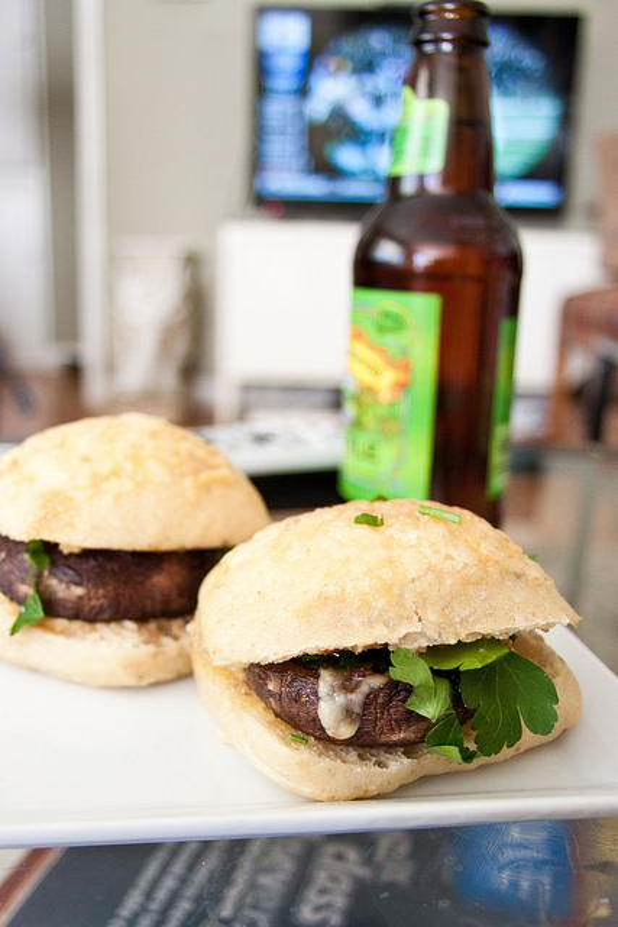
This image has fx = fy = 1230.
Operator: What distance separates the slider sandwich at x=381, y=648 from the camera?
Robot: 33.5 cm
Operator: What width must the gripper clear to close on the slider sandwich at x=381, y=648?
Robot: 10.2 cm
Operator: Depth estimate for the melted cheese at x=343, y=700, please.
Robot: 32.3 cm
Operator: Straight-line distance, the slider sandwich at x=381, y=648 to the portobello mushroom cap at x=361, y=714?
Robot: 2.1 cm
